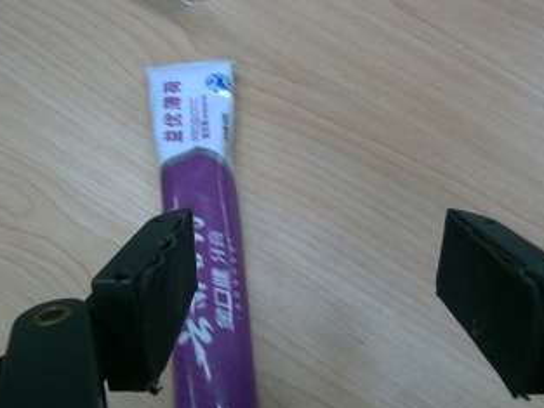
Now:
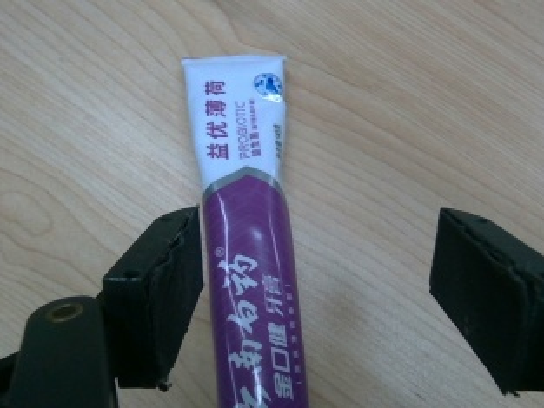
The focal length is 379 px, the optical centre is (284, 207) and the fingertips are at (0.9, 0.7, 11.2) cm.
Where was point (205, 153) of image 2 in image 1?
[162, 138]
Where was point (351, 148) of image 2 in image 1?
[295, 134]
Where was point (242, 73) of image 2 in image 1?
[195, 74]
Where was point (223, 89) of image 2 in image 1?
[179, 87]
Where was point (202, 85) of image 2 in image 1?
[161, 85]
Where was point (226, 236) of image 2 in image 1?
[178, 202]
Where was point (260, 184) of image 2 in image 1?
[209, 160]
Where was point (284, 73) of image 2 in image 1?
[233, 74]
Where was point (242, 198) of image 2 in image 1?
[193, 172]
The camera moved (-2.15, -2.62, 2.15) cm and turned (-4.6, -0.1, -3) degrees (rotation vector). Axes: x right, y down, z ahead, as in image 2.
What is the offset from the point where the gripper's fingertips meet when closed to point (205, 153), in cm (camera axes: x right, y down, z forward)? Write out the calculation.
In image 1: (162, 138)
Lens distortion: small
With the camera's turn undone = (162, 138) rotated by (4.6, 0.1, 3) degrees = (165, 100)
Shift in y = 100 - 153 = -53 px
Pixels from centre = 100 - 207 = -107 px
Depth = (focal length * move down - pixels from centre * move ahead) / shift = (379 * (-2.62) - (-107) * 2.15) / (-53) = (-992.98 - (-230.05)) / (-53) = -762.93 / (-53) = 14.4 cm
Right of the camera = (x - centre x) * depth / focal length = (205 - 284) * 14.4 / 379 = -3.0 cm
Down from the camera = (y - centre y) * depth / focal length = (153 - 207) * 14.4 / 379 = -2.1 cm
From the fingertips = (right, down, depth) - fingertips = (-3.0, -2.1, 14.4) - (0.9, 0.7, 11.2) = (-3.9, -2.8, 3.2) cm
Is that point where the fingertips would close? no
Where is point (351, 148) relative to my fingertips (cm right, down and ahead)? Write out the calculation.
In image 1: (295, 134)
Lens distortion: small
With the camera's turn undone = (295, 134) rotated by (4.6, 0.1, 3) degrees = (301, 103)
Shift in x = 301 - 351 = -50 px
Pixels from centre = 301 - 284 = 17 px
Depth = (focal length * move right - pixels from centre * move ahead) / shift = (379 * (-2.15) - 17 * 2.15) / (-50) = (-814.85 - 36.55) / (-50) = -851.4 / (-50) = 17.0 cm
Right of the camera = (x - centre x) * depth / focal length = (351 - 284) * 17.0 / 379 = 3.0 cm
Down from the camera = (y - centre y) * depth / focal length = (148 - 207) * 17.0 / 379 = -2.6 cm
From the fingertips = (right, down, depth) - fingertips = (3.0, -2.6, 17.0) - (0.9, 0.7, 11.2) = (2.1, -3.3, 5.8) cm
Is that point where the fingertips would close? no
